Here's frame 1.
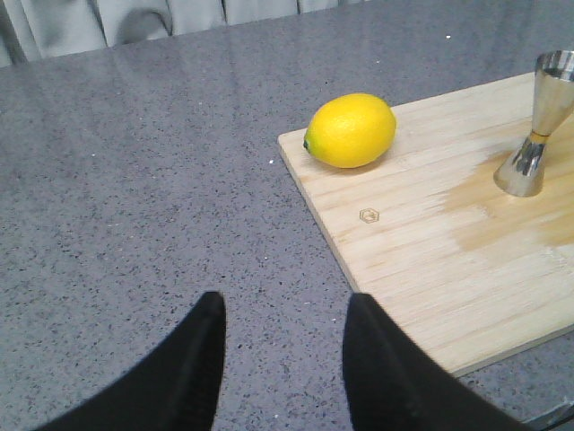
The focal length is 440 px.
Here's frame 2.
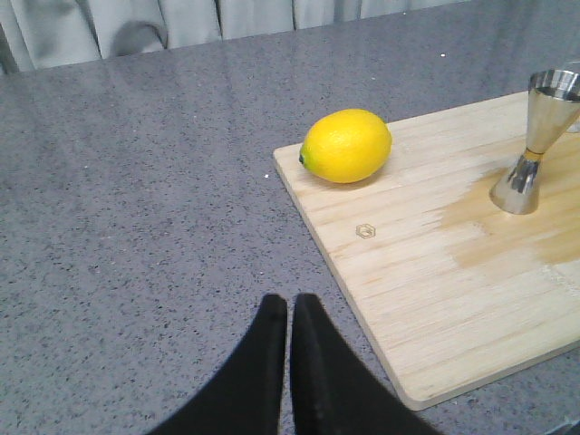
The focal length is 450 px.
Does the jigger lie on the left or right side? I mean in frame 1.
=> right
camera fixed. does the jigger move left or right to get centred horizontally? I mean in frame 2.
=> left
